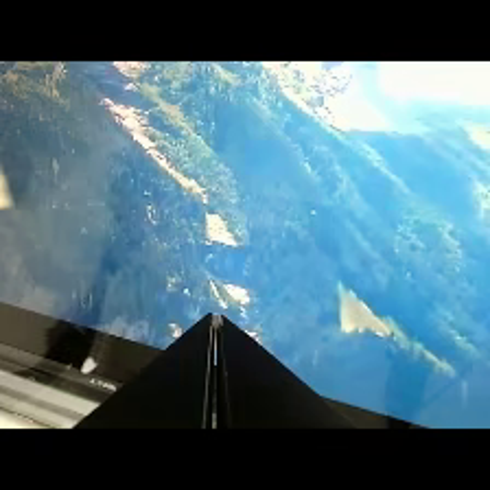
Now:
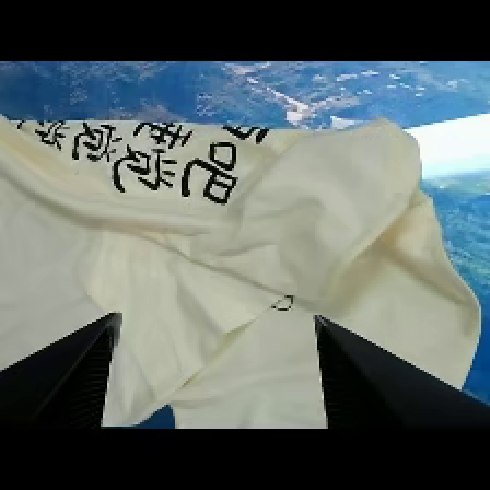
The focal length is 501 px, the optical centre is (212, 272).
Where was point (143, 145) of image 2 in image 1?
out of view
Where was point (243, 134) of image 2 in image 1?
out of view
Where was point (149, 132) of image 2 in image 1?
out of view
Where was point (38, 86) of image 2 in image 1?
out of view
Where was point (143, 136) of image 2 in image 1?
out of view
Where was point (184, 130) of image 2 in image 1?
out of view
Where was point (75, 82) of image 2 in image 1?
out of view
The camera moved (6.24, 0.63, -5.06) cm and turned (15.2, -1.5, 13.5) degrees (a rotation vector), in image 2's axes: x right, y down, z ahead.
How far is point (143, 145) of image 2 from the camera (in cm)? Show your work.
Match in image 1: out of view, so can't triangulate
Estimated depth: about 53.0 cm
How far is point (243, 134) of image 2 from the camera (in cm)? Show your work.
Match in image 1: out of view, so can't triangulate
Estimated depth: about 48.9 cm
